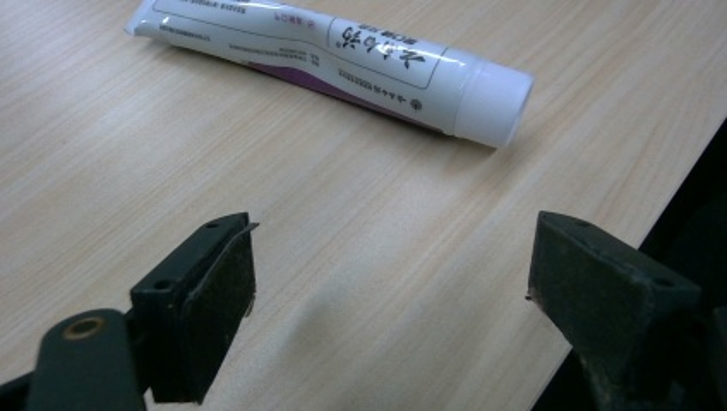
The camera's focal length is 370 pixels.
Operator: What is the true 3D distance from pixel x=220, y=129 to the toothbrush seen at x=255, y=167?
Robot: Not found.
